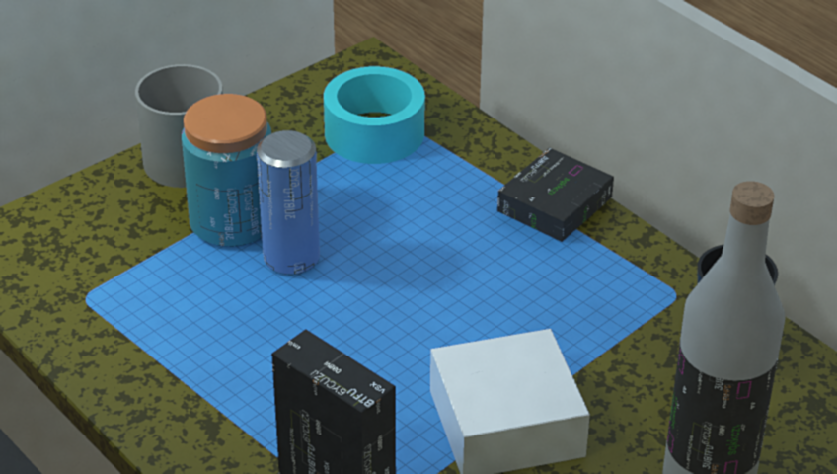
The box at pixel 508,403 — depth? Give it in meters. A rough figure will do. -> 1.5 m.
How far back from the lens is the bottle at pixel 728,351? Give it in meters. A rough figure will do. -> 1.4 m.
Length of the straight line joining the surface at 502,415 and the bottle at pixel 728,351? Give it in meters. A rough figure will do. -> 0.2 m.
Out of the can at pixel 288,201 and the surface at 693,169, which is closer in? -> The can at pixel 288,201.
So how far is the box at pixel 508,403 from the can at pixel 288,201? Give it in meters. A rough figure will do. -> 0.3 m.
